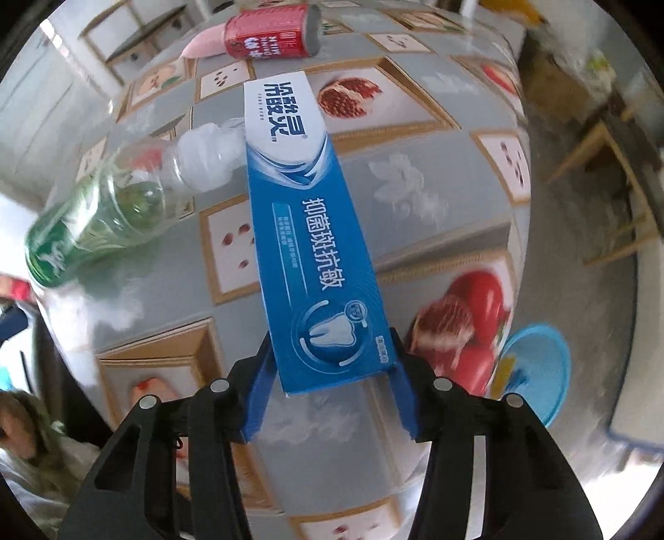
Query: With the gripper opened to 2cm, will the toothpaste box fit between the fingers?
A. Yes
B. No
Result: B. No
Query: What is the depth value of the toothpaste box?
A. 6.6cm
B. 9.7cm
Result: B. 9.7cm
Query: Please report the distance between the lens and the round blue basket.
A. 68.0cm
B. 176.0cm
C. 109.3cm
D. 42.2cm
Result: D. 42.2cm
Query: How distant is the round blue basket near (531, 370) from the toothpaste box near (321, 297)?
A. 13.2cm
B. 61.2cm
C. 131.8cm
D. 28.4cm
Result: B. 61.2cm
